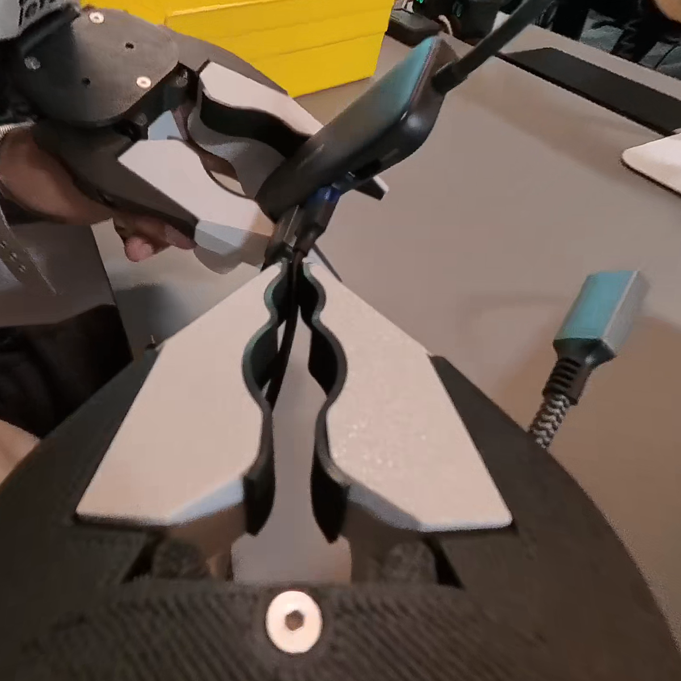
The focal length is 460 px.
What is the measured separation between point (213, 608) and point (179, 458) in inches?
0.99

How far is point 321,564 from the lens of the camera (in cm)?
20.1

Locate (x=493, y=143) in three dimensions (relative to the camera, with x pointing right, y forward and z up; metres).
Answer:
(0.152, 0.468, 0.202)

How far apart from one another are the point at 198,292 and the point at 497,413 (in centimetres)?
24.5

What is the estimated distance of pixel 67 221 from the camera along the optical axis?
0.25m

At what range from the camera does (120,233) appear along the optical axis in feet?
0.75

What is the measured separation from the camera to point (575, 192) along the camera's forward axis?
1.381 feet

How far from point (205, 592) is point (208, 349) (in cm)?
5.0

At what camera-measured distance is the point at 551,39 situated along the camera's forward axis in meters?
0.71

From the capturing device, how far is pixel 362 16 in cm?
46.9

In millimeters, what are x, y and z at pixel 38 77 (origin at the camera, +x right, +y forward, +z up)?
(-120, 161, 104)

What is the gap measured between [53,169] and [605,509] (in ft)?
1.06

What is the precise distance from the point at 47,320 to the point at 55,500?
35.84 inches

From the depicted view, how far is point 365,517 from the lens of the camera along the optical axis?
0.07 m

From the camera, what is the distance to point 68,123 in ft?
0.53

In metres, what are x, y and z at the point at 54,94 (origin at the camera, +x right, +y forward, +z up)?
(-0.112, 0.161, 0.096)

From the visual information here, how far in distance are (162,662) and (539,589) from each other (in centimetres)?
4.5

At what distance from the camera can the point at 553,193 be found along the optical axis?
41.5 cm
